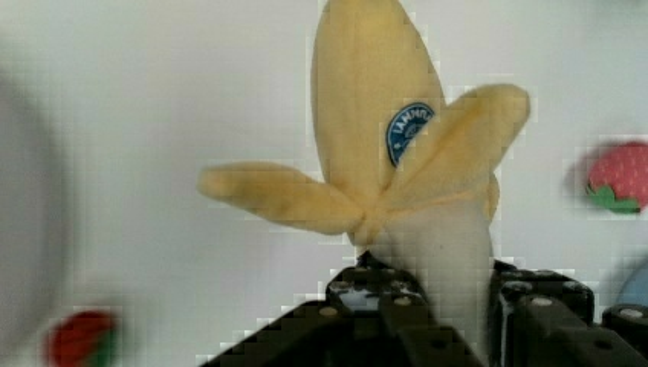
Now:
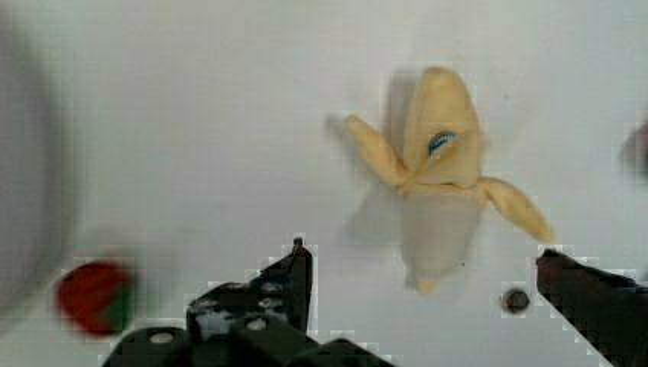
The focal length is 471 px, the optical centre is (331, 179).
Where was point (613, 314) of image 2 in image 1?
on the gripper
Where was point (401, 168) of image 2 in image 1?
moved
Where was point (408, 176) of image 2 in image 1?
moved
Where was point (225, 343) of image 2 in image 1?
on the gripper
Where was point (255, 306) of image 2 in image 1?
on the gripper
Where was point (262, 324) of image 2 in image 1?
on the gripper
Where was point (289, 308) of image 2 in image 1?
on the gripper
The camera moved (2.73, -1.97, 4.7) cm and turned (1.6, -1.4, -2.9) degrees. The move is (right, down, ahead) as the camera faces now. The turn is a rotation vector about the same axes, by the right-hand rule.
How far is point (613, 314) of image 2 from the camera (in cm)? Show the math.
Same point in image 1: it moves with the camera, so can't triangulate
Depth by eye ~ 13.3 cm
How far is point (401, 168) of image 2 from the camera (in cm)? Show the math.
Same point in image 1: it moved, so can't triangulate
Depth by eye ~ 27.1 cm
